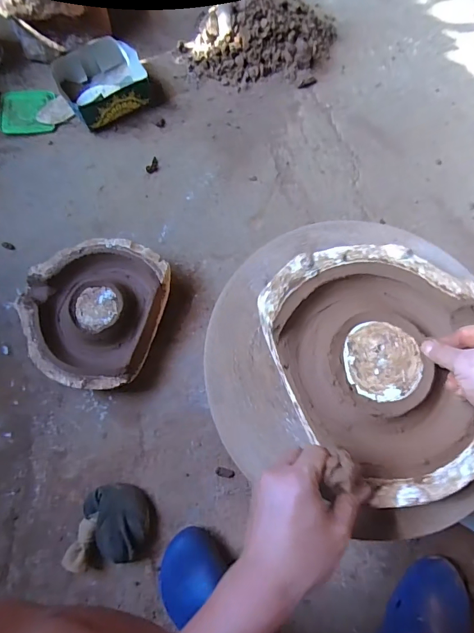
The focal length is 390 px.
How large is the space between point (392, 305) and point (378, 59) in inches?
35.15

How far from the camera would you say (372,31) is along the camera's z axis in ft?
3.482

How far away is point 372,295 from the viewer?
0.486m

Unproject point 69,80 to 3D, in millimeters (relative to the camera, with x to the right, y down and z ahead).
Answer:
(-422, -595, 972)

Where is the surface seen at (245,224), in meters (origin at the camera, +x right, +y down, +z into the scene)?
(0.019, -0.209, 0.877)

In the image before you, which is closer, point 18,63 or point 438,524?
point 438,524

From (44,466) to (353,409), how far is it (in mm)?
596

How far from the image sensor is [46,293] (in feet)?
2.472

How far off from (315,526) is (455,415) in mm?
221

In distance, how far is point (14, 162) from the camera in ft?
3.078

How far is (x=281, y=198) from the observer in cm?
89.9

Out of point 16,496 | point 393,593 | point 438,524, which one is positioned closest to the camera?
point 438,524

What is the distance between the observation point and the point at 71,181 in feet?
3.017

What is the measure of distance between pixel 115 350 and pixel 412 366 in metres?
0.531

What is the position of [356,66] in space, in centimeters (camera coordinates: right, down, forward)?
(31.9, -66.4, 102.6)

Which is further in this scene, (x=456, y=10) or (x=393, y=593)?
(x=456, y=10)

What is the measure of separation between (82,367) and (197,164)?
0.540 meters

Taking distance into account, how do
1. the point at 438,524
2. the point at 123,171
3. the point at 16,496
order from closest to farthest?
the point at 438,524 < the point at 16,496 < the point at 123,171

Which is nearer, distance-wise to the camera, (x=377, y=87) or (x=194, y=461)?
(x=194, y=461)

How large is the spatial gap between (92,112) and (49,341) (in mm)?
551

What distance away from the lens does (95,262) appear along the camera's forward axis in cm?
77.6

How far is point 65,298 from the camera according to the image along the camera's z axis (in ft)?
2.491

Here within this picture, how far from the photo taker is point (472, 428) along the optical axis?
416 millimetres
